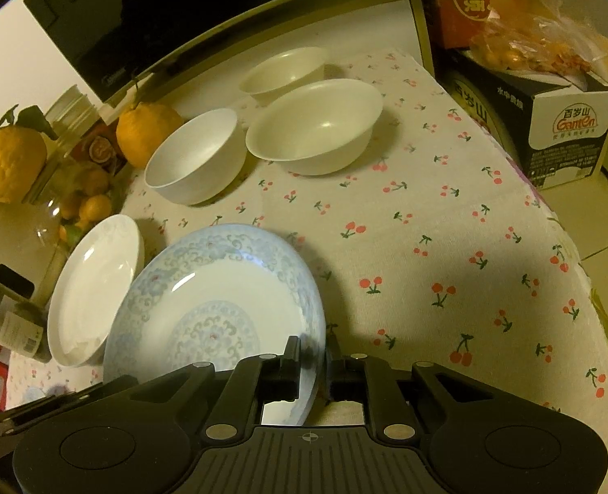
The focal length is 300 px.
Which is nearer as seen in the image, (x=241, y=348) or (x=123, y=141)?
(x=241, y=348)

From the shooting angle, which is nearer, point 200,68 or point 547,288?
point 547,288

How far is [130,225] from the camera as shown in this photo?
269 mm

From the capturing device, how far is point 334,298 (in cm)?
18.0

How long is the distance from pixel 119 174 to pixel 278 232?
1.073 ft

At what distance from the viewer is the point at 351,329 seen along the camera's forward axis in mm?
165

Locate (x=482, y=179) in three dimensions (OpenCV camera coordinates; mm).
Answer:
(123, -49, 182)

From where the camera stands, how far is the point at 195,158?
0.312 metres

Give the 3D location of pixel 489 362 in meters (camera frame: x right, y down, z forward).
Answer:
(0.095, 0.057, 0.126)

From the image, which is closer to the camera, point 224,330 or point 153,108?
point 224,330

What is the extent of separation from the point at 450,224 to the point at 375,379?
131 millimetres

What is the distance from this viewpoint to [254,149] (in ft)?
0.750

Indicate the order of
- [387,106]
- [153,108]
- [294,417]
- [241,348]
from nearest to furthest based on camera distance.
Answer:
[294,417] < [241,348] < [387,106] < [153,108]

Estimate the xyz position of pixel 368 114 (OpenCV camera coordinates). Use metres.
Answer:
(0.051, -0.107, 0.223)

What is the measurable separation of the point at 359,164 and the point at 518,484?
231 millimetres

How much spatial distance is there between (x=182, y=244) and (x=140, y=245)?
0.194 ft

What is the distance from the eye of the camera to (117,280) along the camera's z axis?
0.267 m

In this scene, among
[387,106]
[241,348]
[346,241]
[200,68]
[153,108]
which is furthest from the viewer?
[200,68]

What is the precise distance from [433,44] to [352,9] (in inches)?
10.25

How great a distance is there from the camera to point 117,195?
0.348 metres

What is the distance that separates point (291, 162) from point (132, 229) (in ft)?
0.577

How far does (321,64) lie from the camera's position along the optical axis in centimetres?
28.4

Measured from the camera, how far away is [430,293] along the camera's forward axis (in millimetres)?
158
